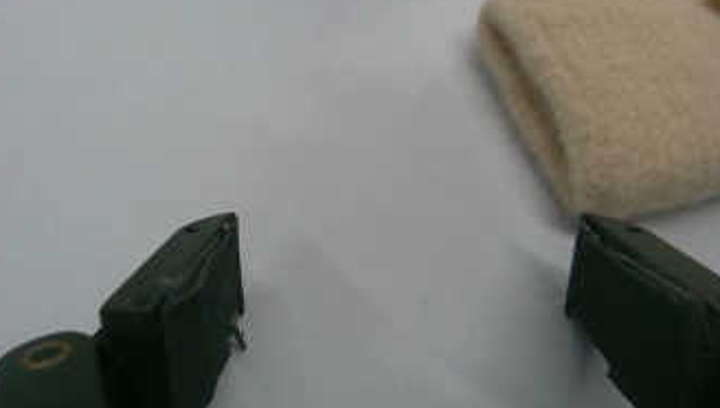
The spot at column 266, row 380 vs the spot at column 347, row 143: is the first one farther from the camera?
no
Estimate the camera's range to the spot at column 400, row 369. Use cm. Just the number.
9.8
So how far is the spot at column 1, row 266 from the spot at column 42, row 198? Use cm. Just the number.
1.9
